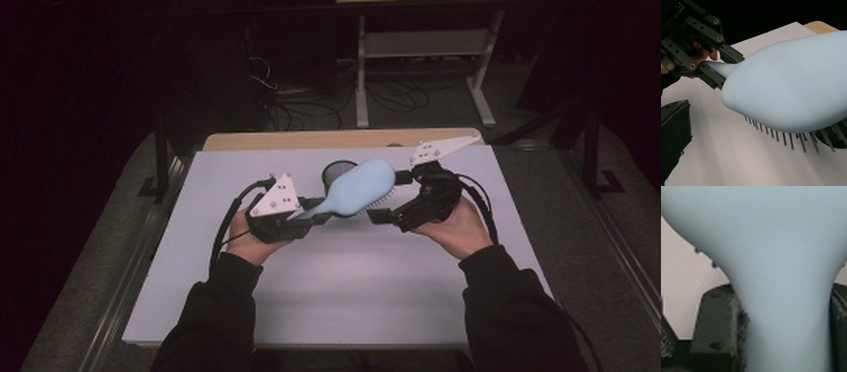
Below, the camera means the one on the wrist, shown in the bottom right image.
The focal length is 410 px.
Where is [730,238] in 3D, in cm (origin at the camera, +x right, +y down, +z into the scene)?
(-0.5, -0.9, 9.1)

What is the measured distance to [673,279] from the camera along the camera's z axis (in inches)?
15.58

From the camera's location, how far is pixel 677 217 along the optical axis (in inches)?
3.75

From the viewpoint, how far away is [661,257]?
42.7 centimetres

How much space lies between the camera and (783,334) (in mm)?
86

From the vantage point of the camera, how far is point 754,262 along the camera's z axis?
90 millimetres

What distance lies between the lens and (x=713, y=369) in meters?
0.071

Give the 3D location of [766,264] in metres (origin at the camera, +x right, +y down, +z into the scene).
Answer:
(0.003, -0.003, 0.090)

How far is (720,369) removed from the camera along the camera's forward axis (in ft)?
0.233

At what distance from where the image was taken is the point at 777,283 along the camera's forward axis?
89 mm

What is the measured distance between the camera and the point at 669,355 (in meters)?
0.241
